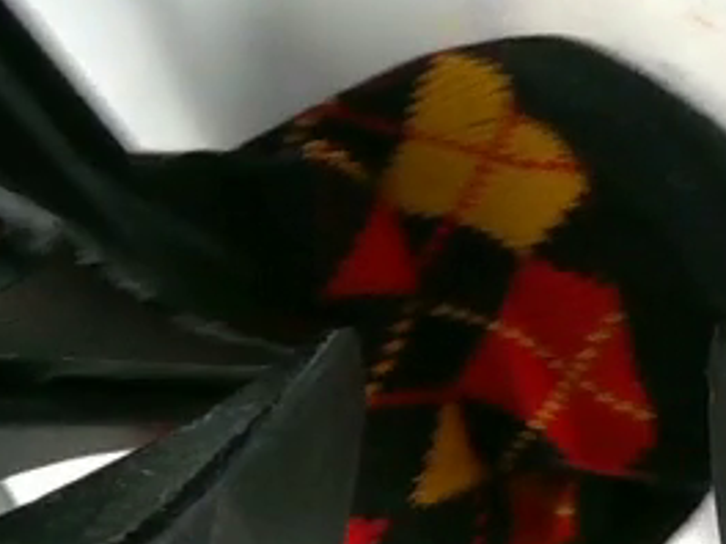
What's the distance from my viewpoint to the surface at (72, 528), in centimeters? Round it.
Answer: I'd say 9 centimeters.
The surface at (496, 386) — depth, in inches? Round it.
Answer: It's about 7 inches away.
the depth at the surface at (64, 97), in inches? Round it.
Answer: I'd say 6 inches.
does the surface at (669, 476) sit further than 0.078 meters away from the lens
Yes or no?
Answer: Yes.
